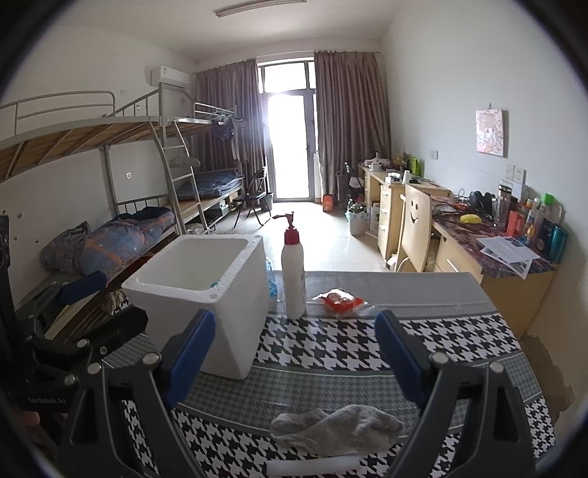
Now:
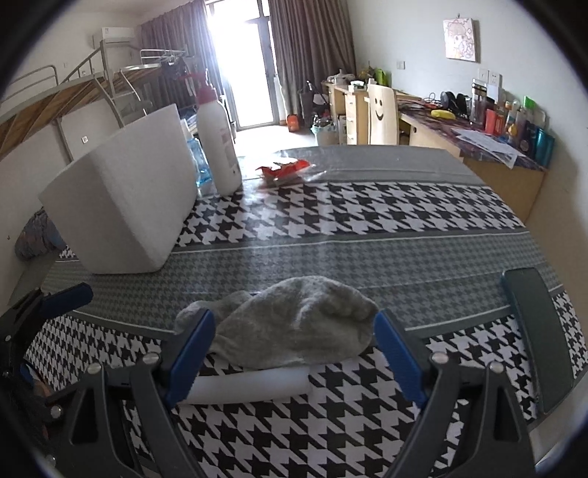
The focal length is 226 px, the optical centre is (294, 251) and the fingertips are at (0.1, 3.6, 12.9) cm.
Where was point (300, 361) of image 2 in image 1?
[355, 452]
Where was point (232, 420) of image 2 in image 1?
out of view
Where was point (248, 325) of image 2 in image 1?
[325, 432]
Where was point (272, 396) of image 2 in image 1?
[335, 471]
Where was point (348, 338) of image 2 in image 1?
[383, 441]
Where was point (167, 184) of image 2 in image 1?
[255, 311]
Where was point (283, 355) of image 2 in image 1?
[345, 449]
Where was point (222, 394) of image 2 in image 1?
[303, 470]
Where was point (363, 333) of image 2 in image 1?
[392, 438]
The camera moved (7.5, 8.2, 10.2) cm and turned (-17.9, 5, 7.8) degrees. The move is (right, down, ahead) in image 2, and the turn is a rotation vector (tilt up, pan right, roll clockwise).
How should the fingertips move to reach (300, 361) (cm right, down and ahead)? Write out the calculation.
In image 1: (355, 452)
Lens distortion: too large to triangulate
Depth: about 14.0 cm
Right of the camera: about 0.4 cm
Down from the camera: about 7.5 cm
From the fingertips = (right, down, depth) - fingertips = (0.4, 7.5, 14.0) - (0.1, 3.6, 12.9) = (0.3, 3.9, 1.1) cm
Is that point where the fingertips would close? no
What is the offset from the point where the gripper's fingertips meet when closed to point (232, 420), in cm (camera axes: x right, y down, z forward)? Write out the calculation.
In image 1: out of view, so can't triangulate
Depth: about 12.0 cm
Right of the camera: about -4.4 cm
Down from the camera: about 11.7 cm
From the fingertips = (right, down, depth) - fingertips = (-4.4, 11.7, 12.0) - (0.1, 3.6, 12.9) = (-4.5, 8.1, -0.9) cm
Is that point where the fingertips would close? no
